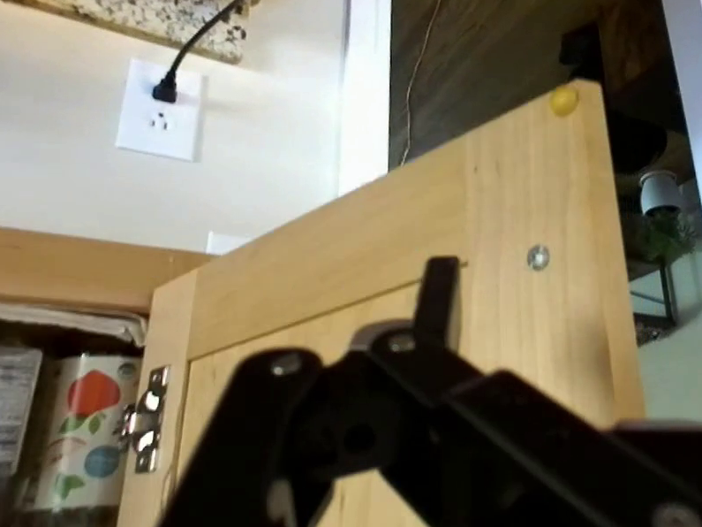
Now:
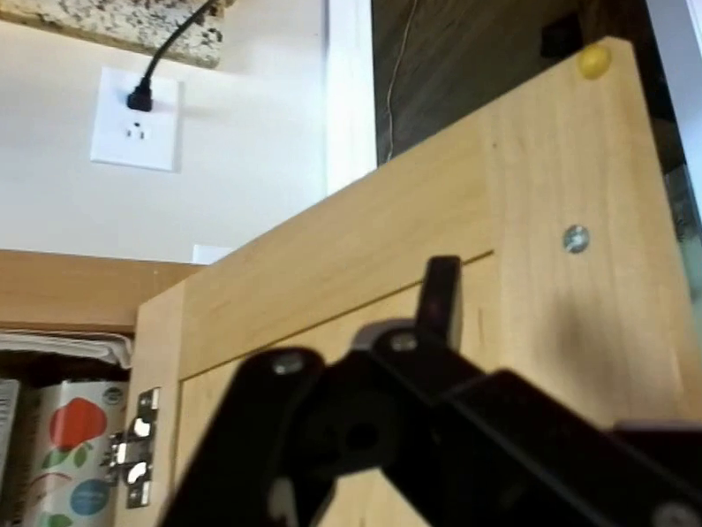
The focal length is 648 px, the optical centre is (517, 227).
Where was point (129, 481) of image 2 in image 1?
[138, 449]
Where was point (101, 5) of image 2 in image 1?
[132, 0]
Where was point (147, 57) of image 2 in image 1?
[173, 51]
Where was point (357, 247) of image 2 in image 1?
[352, 250]
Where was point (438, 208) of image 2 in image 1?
[425, 220]
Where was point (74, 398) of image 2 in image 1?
[91, 370]
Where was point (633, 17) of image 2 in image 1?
[651, 29]
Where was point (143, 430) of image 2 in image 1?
[153, 403]
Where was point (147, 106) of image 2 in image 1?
[171, 98]
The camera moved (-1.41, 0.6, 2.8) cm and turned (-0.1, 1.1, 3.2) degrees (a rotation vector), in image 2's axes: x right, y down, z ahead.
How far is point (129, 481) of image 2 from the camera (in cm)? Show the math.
Same point in image 1: (138, 449)
Lens distortion: small
Corrected for the turn = (138, 449) rotated by (0.1, -1.1, -3.2) degrees = (135, 472)
Parallax in y = 472 - 481 = -9 px, too small to triangulate
Depth by eye ≈ 33.3 cm
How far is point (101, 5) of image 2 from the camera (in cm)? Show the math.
Same point in image 1: (132, 0)
Lens distortion: small
Corrected for the turn = (132, 0) rotated by (0.1, -1.1, -3.2) degrees = (102, 18)
Parallax in y = 18 - 5 = 13 px
Pixels from centre = 18 - 227 = -209 px
Depth = (focal length · move down - pixels from centre · move ahead) / parallax = (648 · 0.6 - (-209) · 2.8) / 13 = (388.8 - (-585.2)) / 13 = 974 / 13 = 74.9 cm
